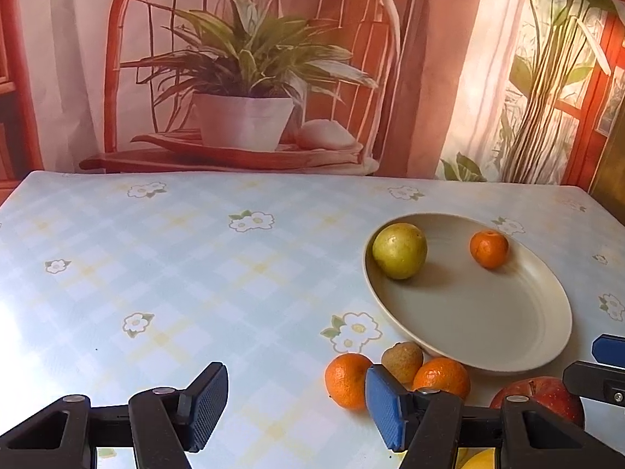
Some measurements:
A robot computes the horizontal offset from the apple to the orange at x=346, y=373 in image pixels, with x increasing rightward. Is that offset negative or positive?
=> negative
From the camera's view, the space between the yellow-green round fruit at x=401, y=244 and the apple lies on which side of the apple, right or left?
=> left
